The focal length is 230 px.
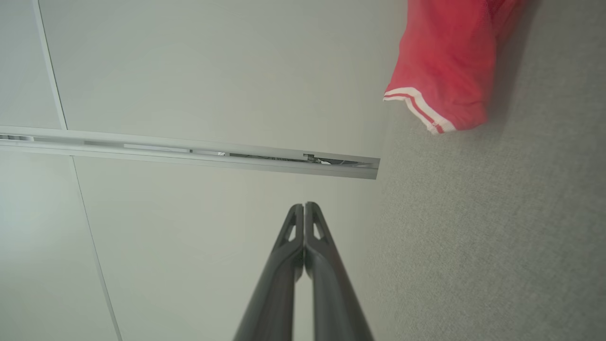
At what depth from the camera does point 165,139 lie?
0.638 meters

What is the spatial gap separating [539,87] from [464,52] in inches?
2.12

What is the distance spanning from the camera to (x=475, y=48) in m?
0.163

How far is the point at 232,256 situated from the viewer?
0.762 m

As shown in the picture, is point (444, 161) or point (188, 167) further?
point (188, 167)

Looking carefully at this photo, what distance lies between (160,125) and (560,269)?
0.750 meters

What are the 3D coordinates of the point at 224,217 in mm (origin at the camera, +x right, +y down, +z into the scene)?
(-238, 145, 715)

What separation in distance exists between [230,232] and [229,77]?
458mm

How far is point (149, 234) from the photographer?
28.39 inches

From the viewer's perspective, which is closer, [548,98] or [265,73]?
[548,98]

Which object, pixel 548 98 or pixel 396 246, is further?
pixel 396 246

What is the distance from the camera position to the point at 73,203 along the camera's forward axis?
2.216 feet

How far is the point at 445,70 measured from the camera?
0.185m

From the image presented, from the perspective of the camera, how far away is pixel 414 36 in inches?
8.77

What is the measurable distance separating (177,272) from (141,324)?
11.46 inches

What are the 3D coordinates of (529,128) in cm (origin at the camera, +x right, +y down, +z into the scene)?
(14.6, -2.7, 14.4)

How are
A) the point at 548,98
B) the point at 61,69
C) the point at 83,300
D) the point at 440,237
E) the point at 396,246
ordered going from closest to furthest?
the point at 548,98, the point at 440,237, the point at 396,246, the point at 61,69, the point at 83,300

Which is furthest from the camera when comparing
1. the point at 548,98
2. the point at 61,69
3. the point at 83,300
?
the point at 83,300

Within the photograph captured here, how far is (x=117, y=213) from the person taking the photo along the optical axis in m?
0.694

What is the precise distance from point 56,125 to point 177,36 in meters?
0.424

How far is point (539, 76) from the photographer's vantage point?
0.453ft

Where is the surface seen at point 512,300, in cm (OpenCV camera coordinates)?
(13.8, 8.5, 14.5)

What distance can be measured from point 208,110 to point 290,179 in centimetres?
29.3
